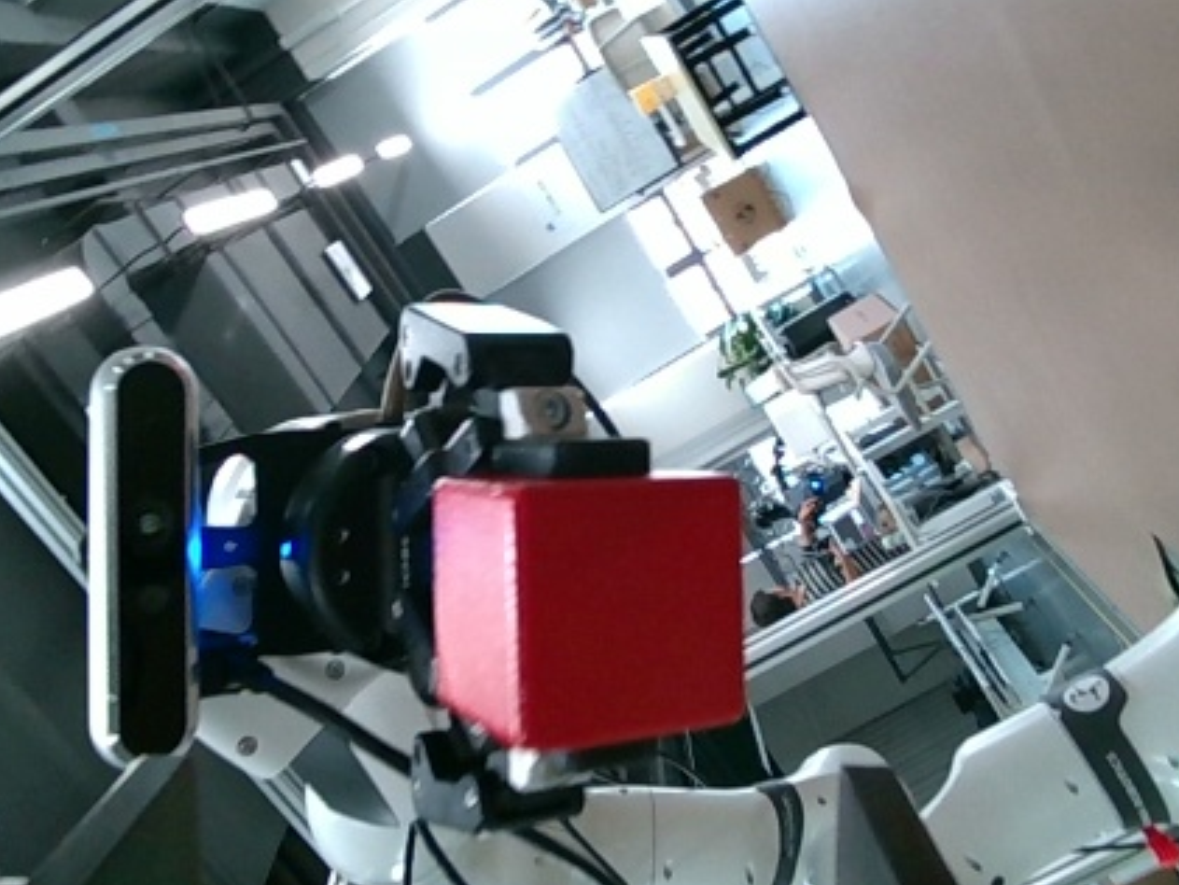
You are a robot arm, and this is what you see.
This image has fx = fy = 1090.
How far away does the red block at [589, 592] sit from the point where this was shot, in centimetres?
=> 20.5 cm
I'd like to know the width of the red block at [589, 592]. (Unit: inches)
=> 2.6 in
